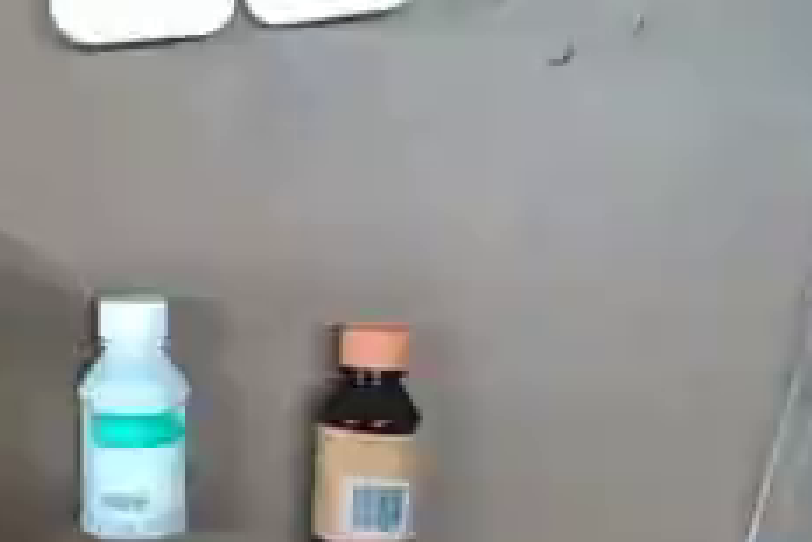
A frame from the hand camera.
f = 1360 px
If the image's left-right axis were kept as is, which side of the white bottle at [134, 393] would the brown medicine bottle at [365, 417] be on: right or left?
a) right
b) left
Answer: a
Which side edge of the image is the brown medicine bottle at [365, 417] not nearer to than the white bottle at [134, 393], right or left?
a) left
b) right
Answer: a
